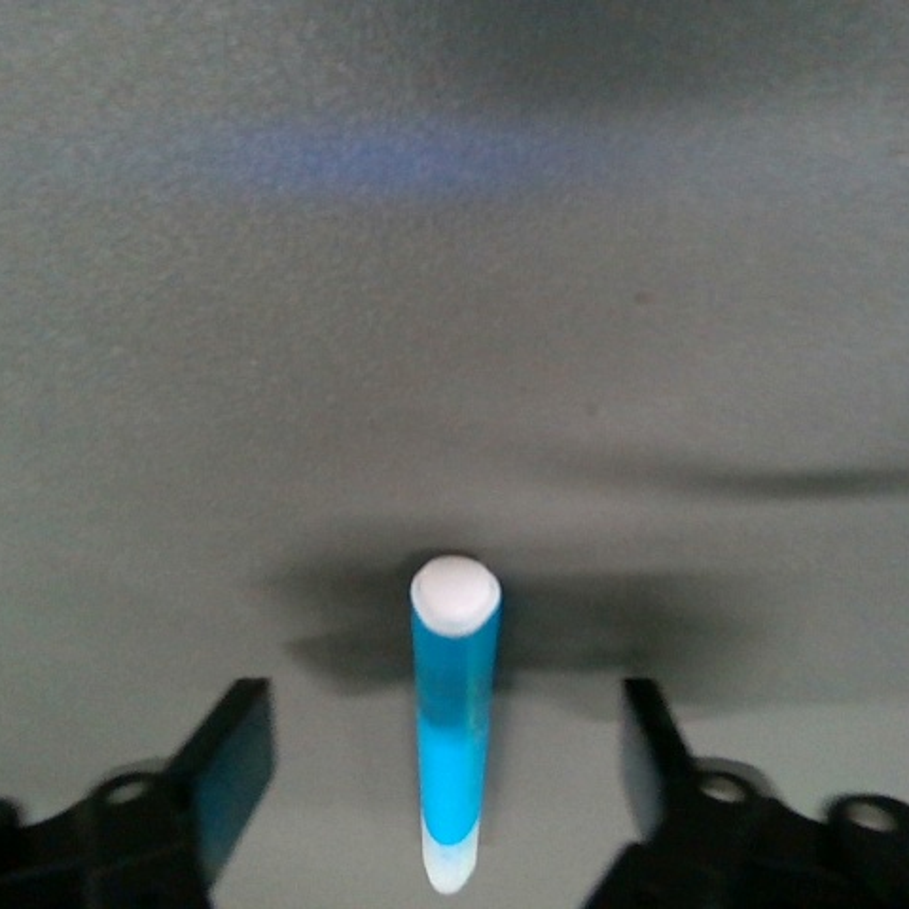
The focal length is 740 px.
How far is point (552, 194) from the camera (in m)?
0.082
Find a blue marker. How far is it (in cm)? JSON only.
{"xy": [455, 591], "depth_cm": 12.1}
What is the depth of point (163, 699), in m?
0.170
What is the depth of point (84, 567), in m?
0.138
